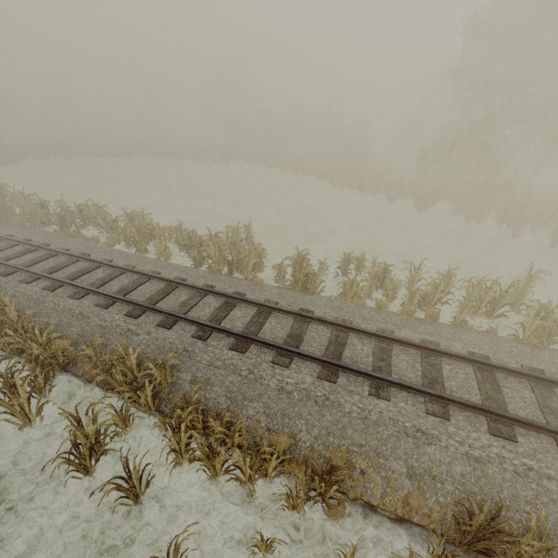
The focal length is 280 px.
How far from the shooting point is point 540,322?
801cm

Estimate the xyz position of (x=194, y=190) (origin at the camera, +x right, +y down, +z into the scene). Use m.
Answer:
(-7.95, -8.37, 26.34)

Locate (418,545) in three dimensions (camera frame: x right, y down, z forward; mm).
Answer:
(2455, 4688, 4933)

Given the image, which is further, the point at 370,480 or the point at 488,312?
the point at 488,312

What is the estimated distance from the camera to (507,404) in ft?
21.0

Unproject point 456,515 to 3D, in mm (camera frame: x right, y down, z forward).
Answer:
(3113, 4138, 4902)

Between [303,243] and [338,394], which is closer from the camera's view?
[338,394]

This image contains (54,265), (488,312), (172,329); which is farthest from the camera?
(54,265)

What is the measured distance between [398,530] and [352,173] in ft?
91.3

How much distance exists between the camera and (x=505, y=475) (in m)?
5.27

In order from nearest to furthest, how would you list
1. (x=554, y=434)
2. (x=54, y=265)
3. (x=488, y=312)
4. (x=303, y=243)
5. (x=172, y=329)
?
(x=554, y=434)
(x=172, y=329)
(x=488, y=312)
(x=54, y=265)
(x=303, y=243)

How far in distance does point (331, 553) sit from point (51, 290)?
10.8 meters

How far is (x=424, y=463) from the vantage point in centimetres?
540

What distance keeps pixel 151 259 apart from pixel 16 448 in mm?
7473

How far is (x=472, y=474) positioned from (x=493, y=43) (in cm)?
2598

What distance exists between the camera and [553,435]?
18.7 ft

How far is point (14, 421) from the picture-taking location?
20.1 feet

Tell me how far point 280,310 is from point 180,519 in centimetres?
539

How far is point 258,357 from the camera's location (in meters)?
7.36

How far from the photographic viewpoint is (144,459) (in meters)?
6.17

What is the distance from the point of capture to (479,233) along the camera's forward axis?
1796cm

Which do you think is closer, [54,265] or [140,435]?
[140,435]
